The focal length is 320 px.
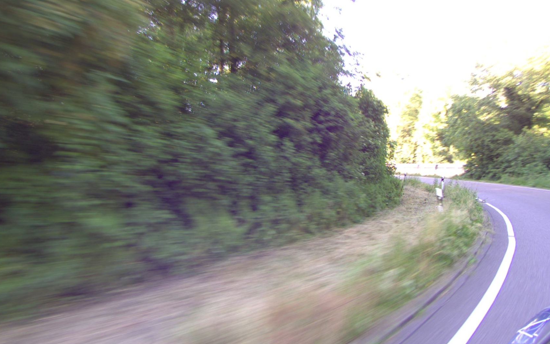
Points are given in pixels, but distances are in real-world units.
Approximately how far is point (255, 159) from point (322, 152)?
147 inches

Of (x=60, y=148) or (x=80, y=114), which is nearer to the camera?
(x=80, y=114)

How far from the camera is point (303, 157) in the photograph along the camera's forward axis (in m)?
9.76

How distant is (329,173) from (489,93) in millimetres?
33063

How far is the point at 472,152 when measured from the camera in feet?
120

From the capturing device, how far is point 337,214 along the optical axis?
31.3ft

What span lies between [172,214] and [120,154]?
1.67 meters

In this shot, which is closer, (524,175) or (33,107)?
(33,107)

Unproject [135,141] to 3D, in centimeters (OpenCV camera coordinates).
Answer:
(-252, -54, 579)

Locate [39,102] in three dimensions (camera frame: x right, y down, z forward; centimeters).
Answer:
(-332, -95, 449)

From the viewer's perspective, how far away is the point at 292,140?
9975 millimetres

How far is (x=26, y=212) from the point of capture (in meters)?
4.55

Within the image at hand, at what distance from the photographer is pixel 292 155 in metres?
9.74

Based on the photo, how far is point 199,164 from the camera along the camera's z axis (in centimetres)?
685

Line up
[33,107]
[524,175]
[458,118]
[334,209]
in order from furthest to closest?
[458,118] → [524,175] → [334,209] → [33,107]

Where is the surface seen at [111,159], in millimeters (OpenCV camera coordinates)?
(-2781, -198, 5455)

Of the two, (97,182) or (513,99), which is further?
(513,99)

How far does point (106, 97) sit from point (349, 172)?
8.77 meters

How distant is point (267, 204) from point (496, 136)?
107ft

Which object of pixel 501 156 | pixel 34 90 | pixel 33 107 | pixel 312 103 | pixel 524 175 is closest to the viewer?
pixel 33 107

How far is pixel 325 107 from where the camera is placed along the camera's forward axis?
10.5m

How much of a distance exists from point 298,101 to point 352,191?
360 cm

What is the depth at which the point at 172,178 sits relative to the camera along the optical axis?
256 inches
